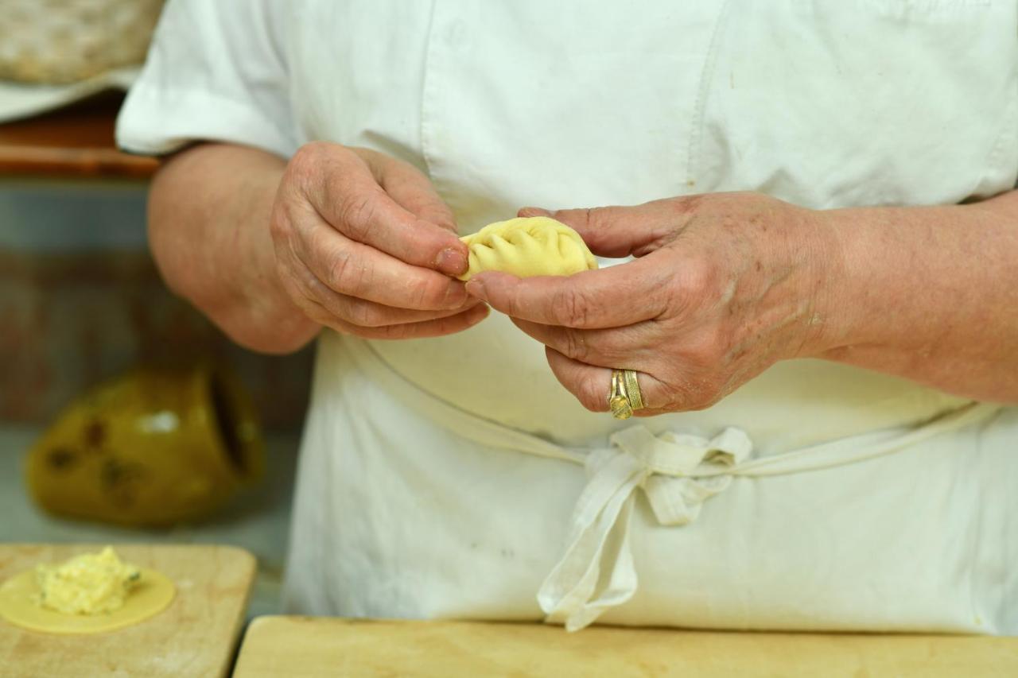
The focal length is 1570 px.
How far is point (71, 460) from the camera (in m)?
1.417
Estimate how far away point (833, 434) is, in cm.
82.6
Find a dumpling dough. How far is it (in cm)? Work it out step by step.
Position in the image: (527, 249)
Edges: (468, 247), (589, 250)
Span in the image = sqrt((589 - 468)^2 + (250 - 247)^2) = 121 px
Physical span ≈ 5.7 cm
Distance from the camera = focal length * physical span / span in the image = 1570 * 5.7 / 121 = 74.0 cm
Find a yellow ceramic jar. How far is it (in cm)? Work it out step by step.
Position in the image: (149, 449)
Edges: (28, 479), (255, 423)
Span in the image = sqrt((255 - 28)^2 + (479 - 423)^2) = 234 px
Physical span ≈ 21.1 cm
Distance from the camera = focal length * physical span / span in the image = 1570 * 21.1 / 234 = 141.6 cm
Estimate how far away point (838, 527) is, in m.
0.834
